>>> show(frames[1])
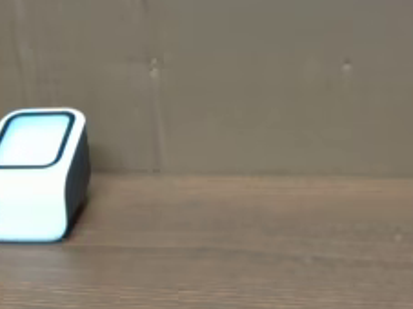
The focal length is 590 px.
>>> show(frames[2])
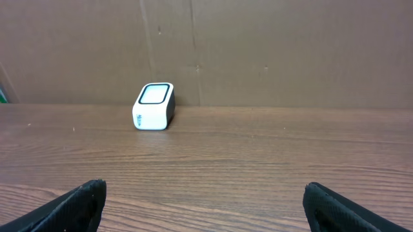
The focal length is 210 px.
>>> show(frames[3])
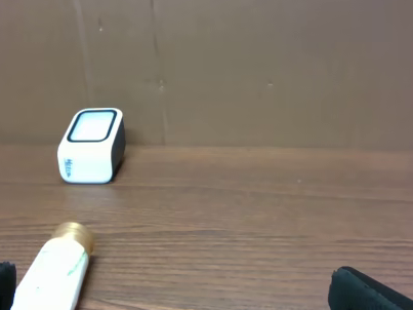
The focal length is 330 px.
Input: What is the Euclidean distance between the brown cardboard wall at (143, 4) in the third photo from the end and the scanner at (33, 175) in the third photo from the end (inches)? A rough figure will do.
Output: approx. 8 inches
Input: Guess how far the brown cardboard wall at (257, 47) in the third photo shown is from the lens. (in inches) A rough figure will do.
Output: approx. 22 inches
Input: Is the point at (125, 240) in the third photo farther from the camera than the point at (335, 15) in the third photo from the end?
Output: no
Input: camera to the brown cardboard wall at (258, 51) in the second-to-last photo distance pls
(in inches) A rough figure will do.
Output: approx. 22 inches
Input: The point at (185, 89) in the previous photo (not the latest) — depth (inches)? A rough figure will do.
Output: approx. 26 inches
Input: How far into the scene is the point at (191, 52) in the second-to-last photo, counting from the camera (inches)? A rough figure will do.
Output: approx. 24 inches
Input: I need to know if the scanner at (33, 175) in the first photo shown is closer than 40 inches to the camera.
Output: yes
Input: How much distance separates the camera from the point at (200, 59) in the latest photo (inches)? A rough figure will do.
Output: approx. 23 inches
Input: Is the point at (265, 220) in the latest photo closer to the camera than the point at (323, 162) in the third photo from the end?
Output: yes
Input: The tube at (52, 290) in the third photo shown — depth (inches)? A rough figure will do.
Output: approx. 11 inches
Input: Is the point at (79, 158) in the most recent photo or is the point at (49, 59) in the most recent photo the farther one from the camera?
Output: the point at (49, 59) in the most recent photo
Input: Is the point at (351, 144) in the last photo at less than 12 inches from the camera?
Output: no
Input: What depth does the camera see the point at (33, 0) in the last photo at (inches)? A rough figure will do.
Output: approx. 23 inches
